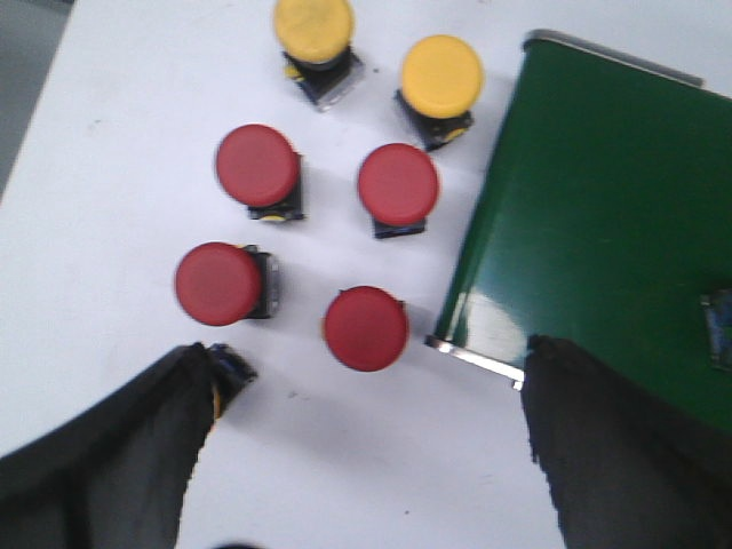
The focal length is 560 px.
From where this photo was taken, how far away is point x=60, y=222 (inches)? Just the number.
13.1
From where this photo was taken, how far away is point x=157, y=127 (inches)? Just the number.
13.2
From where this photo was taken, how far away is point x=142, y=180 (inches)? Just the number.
13.2
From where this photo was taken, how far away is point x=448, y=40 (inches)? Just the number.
10.2
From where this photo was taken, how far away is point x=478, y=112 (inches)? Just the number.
13.1
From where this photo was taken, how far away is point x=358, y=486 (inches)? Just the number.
12.5
